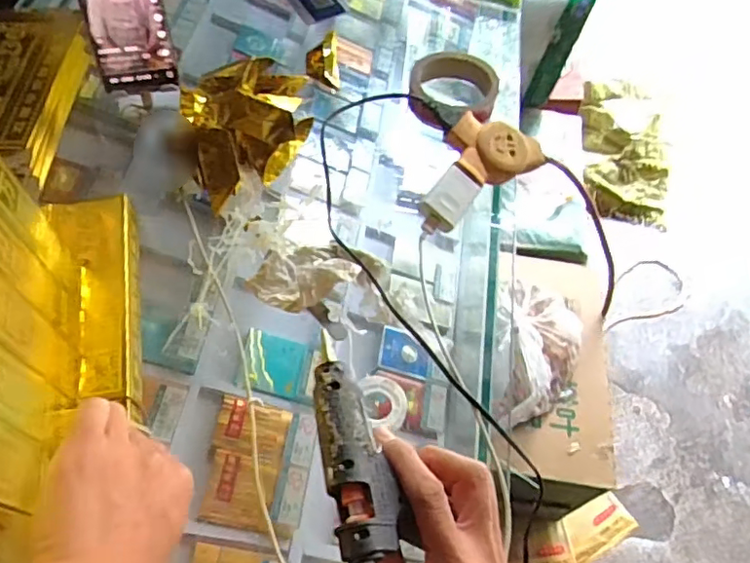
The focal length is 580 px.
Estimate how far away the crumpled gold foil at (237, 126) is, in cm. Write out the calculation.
Endpoints: (188, 147), (307, 82)
Real span ≈ 13.8 cm
Span in pixels = √((307 − 188)² + (147 − 82)²) = 136 px
Depth = focal length × real span / span in pixels = 580 × 13.8 / 136 = 58.9 cm
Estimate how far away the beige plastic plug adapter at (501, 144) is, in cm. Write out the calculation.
Endpoints: (467, 111), (520, 175)
Real span ≈ 8.3 cm
Span in pixels = √((520 − 467)² + (175 − 111)²) = 83 px
Depth = focal length × real span / span in pixels = 580 × 8.3 / 83 = 58.0 cm
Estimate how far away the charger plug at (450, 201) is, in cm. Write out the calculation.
Endpoints: (473, 175), (425, 229)
Real span ≈ 6.9 cm
Span in pixels = √((473 − 425)² + (229 − 175)²) = 72 px
Depth = focal length × real span / span in pixels = 580 × 6.9 / 72 = 55.6 cm
